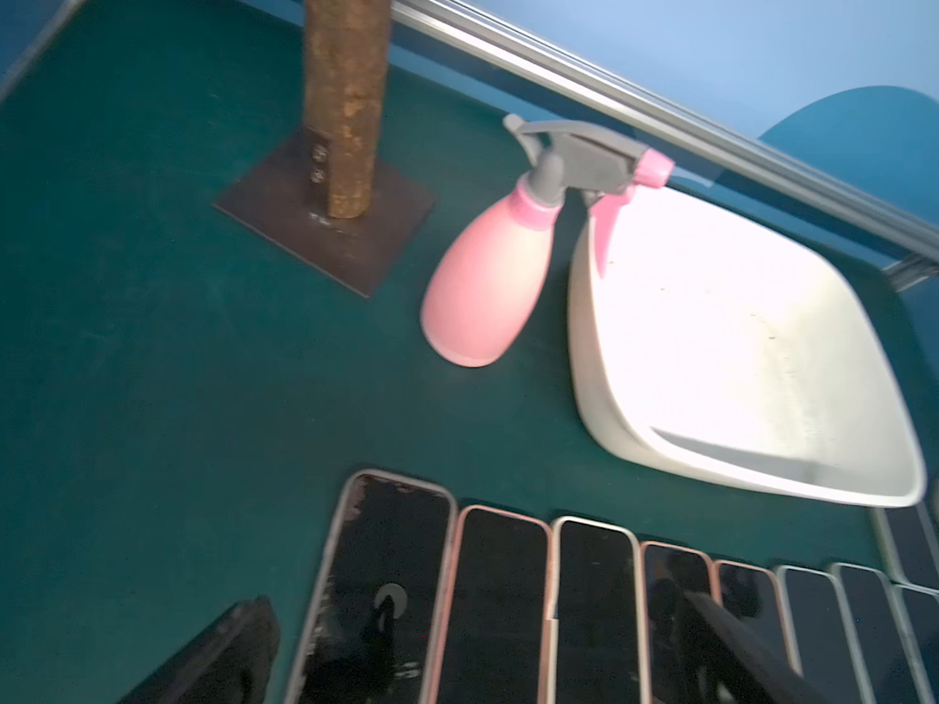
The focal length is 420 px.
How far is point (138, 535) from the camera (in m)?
0.236
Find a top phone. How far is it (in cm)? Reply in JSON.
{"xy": [491, 660], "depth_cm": 26.6}
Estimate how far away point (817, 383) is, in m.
0.478
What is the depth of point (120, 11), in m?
0.373
